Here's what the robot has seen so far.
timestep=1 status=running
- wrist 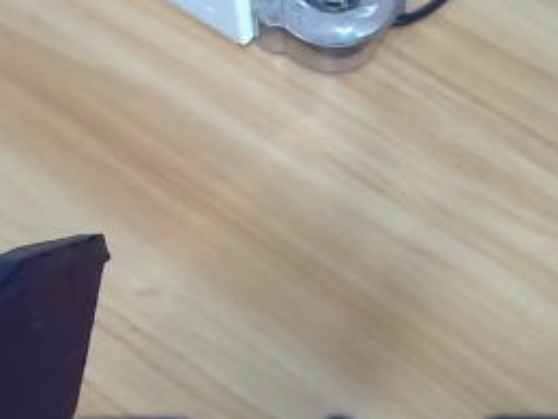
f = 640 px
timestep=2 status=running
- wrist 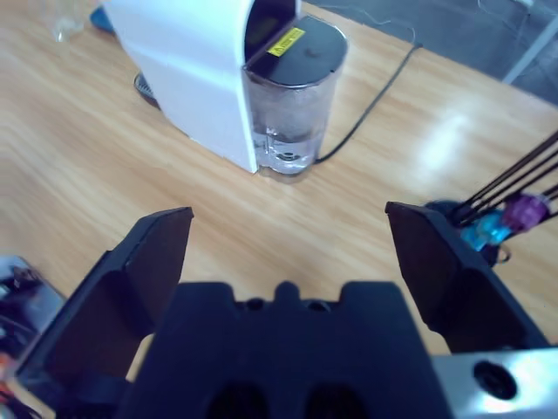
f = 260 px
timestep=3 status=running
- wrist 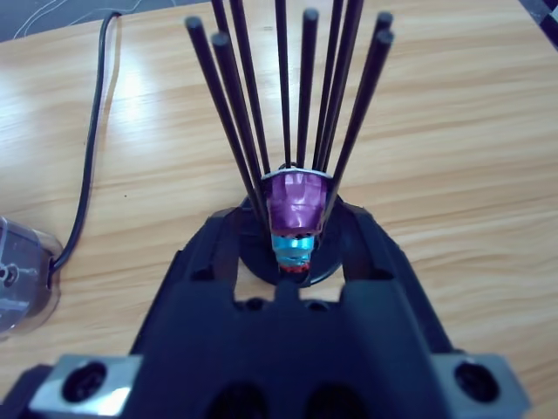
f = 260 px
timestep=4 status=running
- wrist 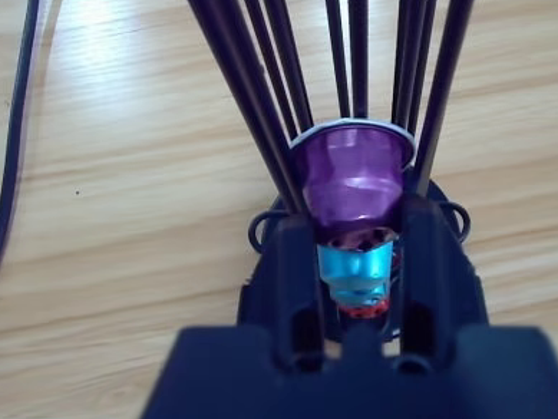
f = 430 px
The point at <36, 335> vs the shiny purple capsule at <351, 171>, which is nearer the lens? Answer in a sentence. That would be the shiny purple capsule at <351, 171>.
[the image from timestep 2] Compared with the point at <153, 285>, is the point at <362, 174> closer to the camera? no
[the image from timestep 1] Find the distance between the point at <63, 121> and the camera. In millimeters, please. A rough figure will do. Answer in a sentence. The camera is 384 millimeters from the point at <63, 121>.
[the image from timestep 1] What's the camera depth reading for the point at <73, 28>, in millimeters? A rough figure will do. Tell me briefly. About 408 millimeters.
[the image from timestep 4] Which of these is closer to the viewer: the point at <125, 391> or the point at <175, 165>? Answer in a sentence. The point at <125, 391> is nearer.
